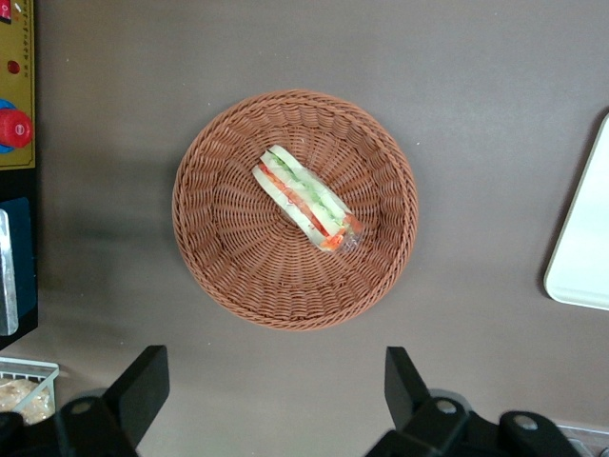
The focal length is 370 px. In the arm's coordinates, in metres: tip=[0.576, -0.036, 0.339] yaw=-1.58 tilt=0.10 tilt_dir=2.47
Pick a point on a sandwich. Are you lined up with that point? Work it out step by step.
Sandwich: pixel (306, 198)
Spot straight below the gripper: (307, 232)
Gap right in the image ≈ -0.001 m
Gap up in the image ≈ 0.031 m
Image right, in the arm's axes = (cos(yaw), sin(yaw)) = (cos(-1.58), sin(-1.58)) = (-0.009, -1.000)
Image up, in the arm's axes = (-sin(yaw), cos(yaw)) = (1.000, -0.009)
Move = gap right · image right + gap up · image up = -0.001 · (-0.009, -1.000) + 0.031 · (1.000, -0.009) = (0.031, 0.001) m
Goal = tip + move = (0.576, -0.036) + (0.031, 0.001) = (0.607, -0.035) m
Distance to move = √(0.031² + 0.001²) = 0.031 m
Lined up (within 0.02 m)? 0.031 ≥ 0.02, so no
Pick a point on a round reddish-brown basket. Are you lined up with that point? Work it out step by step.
Round reddish-brown basket: pixel (228, 257)
Spot straight below the gripper: (307, 232)
Gap right in the image ≈ -0.113 m
Gap up in the image ≈ -0.061 m
Image right, in the arm's axes = (cos(yaw), sin(yaw)) = (cos(-1.58), sin(-1.58)) = (-0.009, -1.000)
Image up, in the arm's axes = (-sin(yaw), cos(yaw)) = (1.000, -0.009)
Move = gap right · image right + gap up · image up = -0.113 · (-0.009, -1.000) + (-0.061) · (1.000, -0.009) = (-0.060, 0.114) m
Goal = tip + move = (0.576, -0.036) + (-0.060, 0.114) = (0.516, 0.078) m
Distance to move = √((-0.060)² + 0.114²) = 0.129 m
Lined up (within 0.02 m)? 0.129 ≥ 0.02, so no
